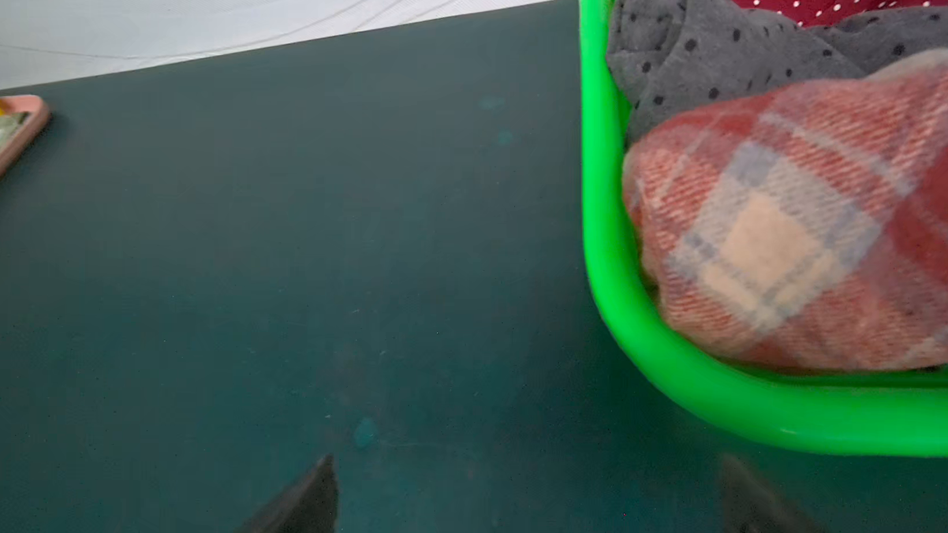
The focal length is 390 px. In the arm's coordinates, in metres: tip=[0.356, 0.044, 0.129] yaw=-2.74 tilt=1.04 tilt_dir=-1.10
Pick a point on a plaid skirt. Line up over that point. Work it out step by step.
Plaid skirt: pixel (855, 214)
Spot straight below the gripper: (546, 514)
Gap right in the image ≈ 0.100 m
Gap up in the image ≈ 0.063 m
Image right, in the arm's axes = (cos(yaw), sin(yaw)) = (cos(-2.74), sin(-2.74)) = (-0.920, -0.391)
Image up, in the arm's axes = (-sin(yaw), cos(yaw)) = (0.391, -0.920)
Move = gap right × image right + gap up × image up = 0.100 × (-0.920, -0.391) + 0.063 × (0.391, -0.920) = (-0.067, -0.097) m
New position = tip + move = (0.356, 0.044) + (-0.067, -0.097) = (0.289, -0.053) m
Distance to move = √((-0.067)² + (-0.097)²) = 0.118 m
Already lined up (within 0.02 m)? 0.118 ≥ 0.02, so no
